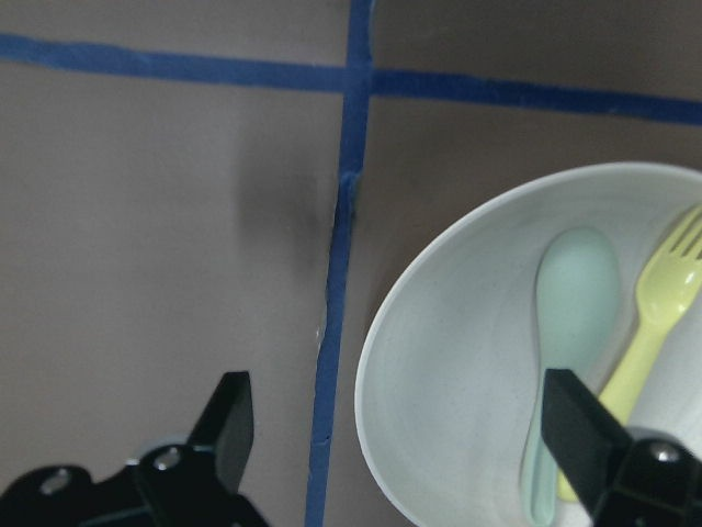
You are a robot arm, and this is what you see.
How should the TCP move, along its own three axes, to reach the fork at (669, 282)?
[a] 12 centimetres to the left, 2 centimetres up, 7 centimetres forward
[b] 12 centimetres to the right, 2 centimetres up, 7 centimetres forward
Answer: b
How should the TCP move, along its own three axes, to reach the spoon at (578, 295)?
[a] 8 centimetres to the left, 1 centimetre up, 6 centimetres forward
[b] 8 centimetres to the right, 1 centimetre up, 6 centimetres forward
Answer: b
